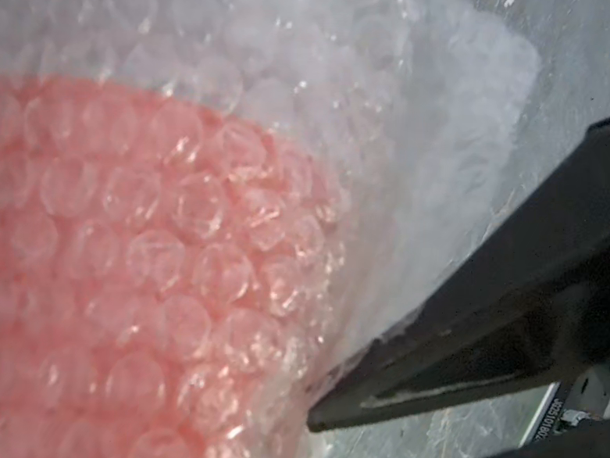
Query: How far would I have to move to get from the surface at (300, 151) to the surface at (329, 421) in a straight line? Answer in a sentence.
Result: Going straight from the surface at (300, 151) to the surface at (329, 421) covers 4.7 cm.
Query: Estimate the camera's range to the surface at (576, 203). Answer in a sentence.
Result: In this image, the depth of the surface at (576, 203) is roughly 10.5 cm.
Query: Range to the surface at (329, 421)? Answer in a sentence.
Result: Relative to the camera, the surface at (329, 421) sits at a depth of 9.9 cm.
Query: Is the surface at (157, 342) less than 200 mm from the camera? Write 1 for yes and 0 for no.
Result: 1
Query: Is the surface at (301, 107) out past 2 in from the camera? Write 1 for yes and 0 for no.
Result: 1
